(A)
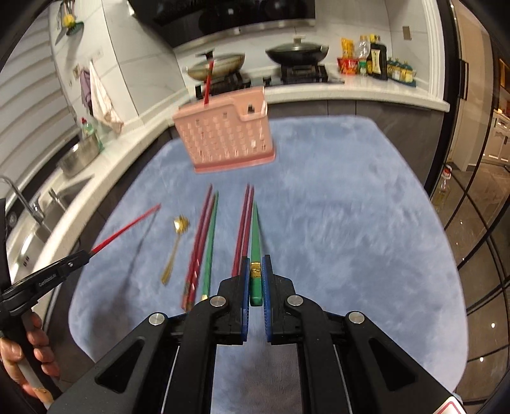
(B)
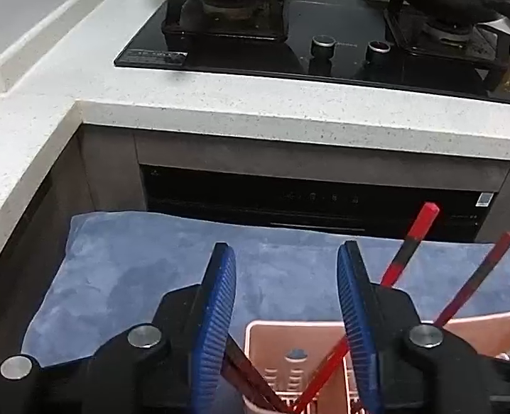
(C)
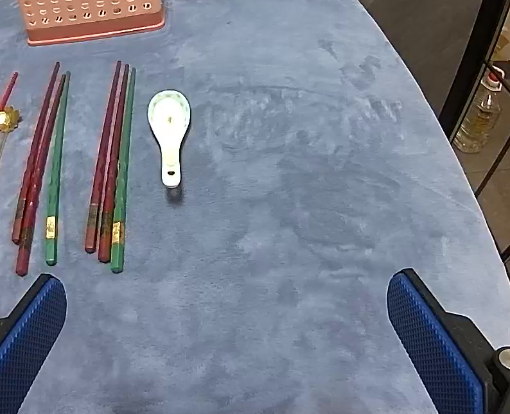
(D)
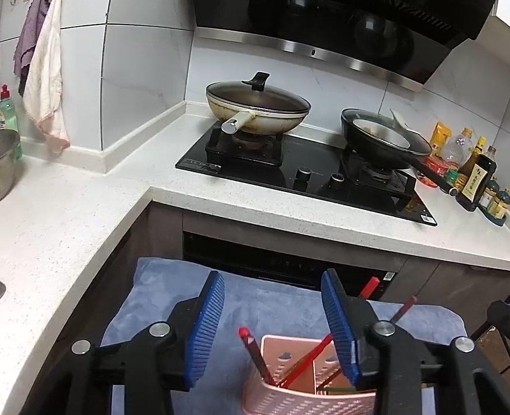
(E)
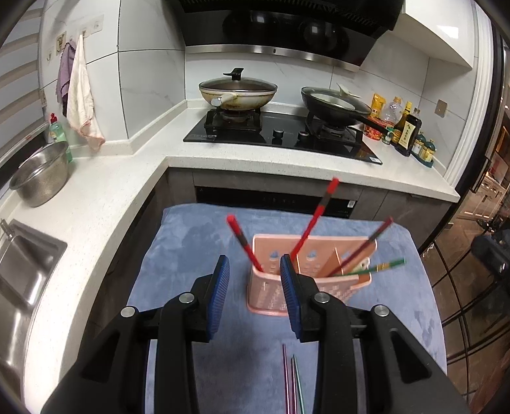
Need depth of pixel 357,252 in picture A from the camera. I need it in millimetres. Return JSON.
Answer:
{"result_mm": 228}
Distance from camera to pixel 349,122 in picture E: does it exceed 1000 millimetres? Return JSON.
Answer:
{"result": false}
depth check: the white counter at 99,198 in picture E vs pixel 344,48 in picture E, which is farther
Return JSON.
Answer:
{"result": "pixel 344,48 in picture E"}
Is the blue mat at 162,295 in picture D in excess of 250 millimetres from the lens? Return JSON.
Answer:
{"result": true}
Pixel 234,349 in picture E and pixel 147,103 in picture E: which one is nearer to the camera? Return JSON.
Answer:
{"result": "pixel 234,349 in picture E"}
